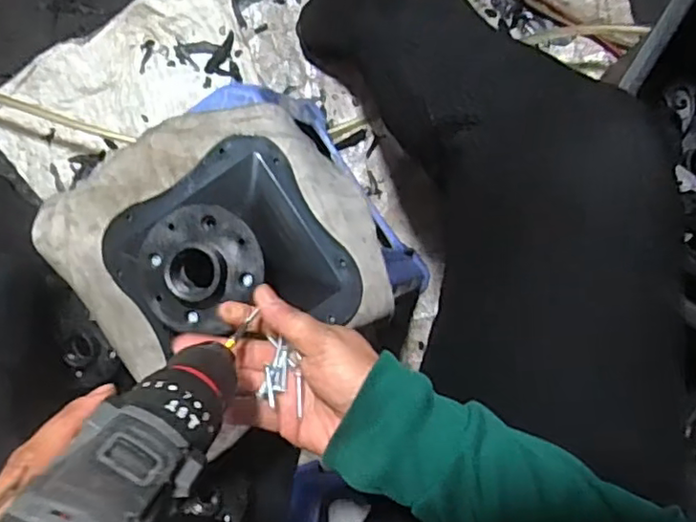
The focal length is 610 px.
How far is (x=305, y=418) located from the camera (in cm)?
38.8

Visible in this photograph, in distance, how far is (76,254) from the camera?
551 millimetres

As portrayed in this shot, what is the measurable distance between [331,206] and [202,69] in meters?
0.385

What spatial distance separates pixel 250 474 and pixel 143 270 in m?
0.369

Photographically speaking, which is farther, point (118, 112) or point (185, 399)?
point (118, 112)

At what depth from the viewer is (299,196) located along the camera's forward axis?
0.524 m

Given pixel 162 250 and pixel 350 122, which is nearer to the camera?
pixel 162 250

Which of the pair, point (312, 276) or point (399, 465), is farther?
point (312, 276)

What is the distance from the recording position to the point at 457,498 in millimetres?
340

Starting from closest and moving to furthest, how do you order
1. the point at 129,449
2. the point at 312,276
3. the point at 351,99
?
the point at 129,449 → the point at 312,276 → the point at 351,99

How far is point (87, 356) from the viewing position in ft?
2.470

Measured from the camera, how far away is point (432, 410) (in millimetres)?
351

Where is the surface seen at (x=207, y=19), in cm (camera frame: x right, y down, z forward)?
(-18.2, -31.3, 79.1)

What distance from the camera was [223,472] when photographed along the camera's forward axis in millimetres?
739

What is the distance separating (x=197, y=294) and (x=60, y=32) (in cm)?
58.9

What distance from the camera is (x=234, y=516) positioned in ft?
2.406

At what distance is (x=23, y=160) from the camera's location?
2.737 ft

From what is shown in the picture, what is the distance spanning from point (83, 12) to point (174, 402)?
0.745 m

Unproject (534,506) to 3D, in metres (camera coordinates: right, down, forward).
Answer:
(0.100, 0.132, 0.327)

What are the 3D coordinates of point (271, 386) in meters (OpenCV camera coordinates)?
(-0.049, 0.080, 0.388)

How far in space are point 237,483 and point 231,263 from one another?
388 millimetres

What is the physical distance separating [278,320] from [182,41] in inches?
21.82

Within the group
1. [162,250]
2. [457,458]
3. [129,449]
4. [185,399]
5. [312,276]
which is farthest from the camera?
[312,276]
